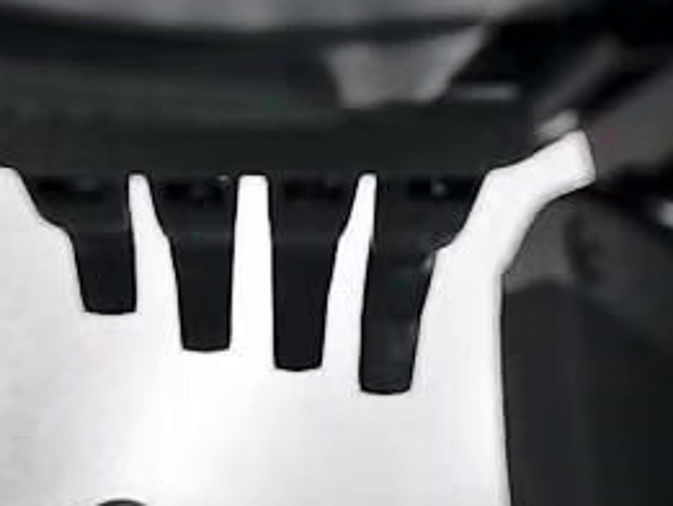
Estimate the distance from the camera to the spot at (24,323). (Unit: centimetres)
=> 52.2 centimetres
Which has the larger distance to the camera, the spot at (68,484) or the spot at (406,135)?
=> the spot at (68,484)
In terms of distance from the camera, does the spot at (323,210) exceed the spot at (576,189)?
=> yes
Report the depth value at the spot at (308,174). (Unit: centimetres)
=> 7.9 centimetres
I want to know how far the spot at (638,486) is from the camera. (Unit: centimetres)
=> 6.1 centimetres
